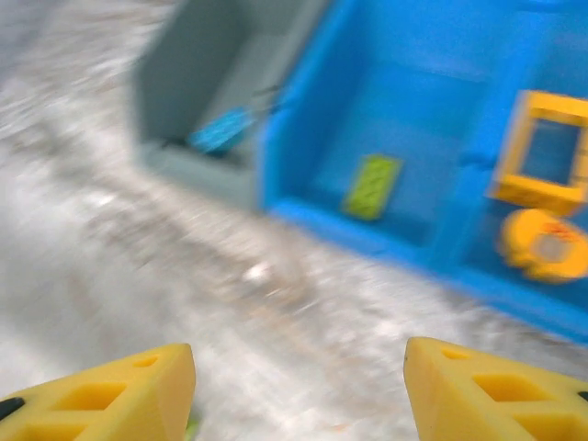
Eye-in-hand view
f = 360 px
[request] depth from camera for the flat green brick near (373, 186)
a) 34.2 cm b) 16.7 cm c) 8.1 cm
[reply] a
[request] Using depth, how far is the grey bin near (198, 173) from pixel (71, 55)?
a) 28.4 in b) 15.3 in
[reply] b
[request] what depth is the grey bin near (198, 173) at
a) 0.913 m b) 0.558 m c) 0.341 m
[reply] c
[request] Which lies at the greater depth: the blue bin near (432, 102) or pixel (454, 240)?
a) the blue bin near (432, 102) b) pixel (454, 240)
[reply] a
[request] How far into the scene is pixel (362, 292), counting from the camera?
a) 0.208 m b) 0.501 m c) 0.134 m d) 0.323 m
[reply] d
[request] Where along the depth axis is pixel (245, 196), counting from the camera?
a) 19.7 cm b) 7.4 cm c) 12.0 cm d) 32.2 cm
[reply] d
